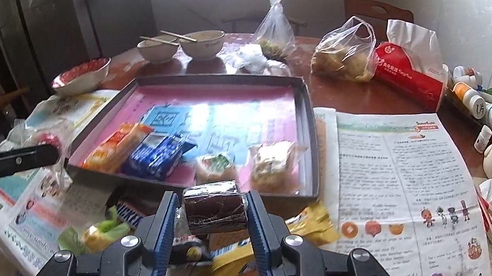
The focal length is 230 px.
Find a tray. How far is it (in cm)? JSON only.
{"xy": [306, 138], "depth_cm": 25.9}
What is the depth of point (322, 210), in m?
0.164
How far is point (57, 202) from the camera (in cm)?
24.3
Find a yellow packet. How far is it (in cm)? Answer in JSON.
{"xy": [234, 261], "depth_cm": 15.2}
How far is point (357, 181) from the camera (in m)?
0.221
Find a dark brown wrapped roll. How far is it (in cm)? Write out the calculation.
Position in the image: (215, 207)
Opposite edges: (186, 214), (243, 203)
Size in the image = √((243 − 186)² + (214 − 203)²) = 58 px
Real size ≈ 2.8 cm
Distance from the camera = focal length × real size ÷ size in the image = 230 × 2.8 ÷ 58 = 11.1 cm
